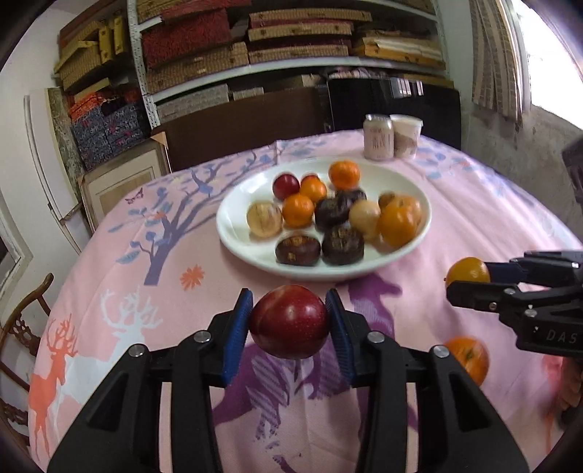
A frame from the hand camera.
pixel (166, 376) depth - 6.3 cm
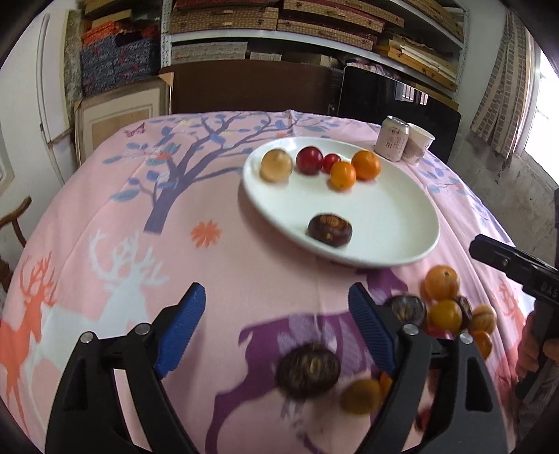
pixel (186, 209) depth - 22.9 cm
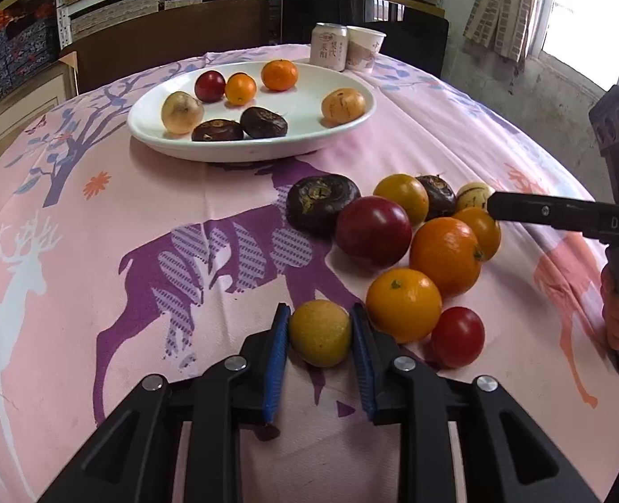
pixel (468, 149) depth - 26.3 cm
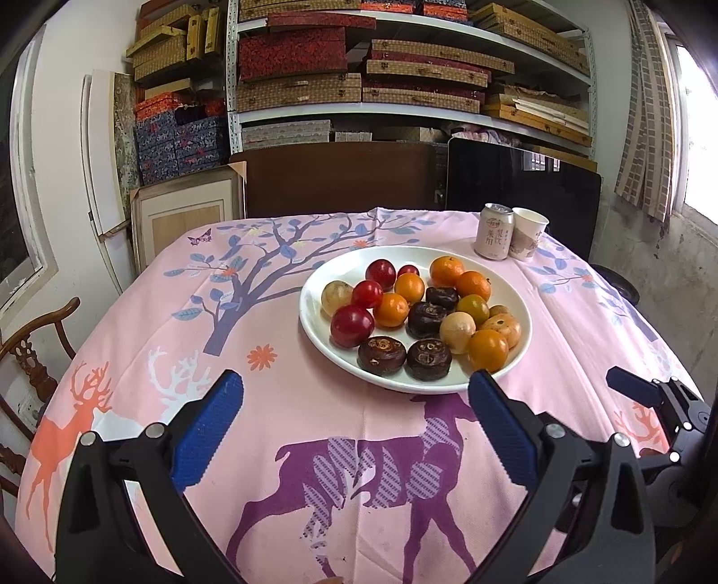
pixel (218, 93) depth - 107.3 cm
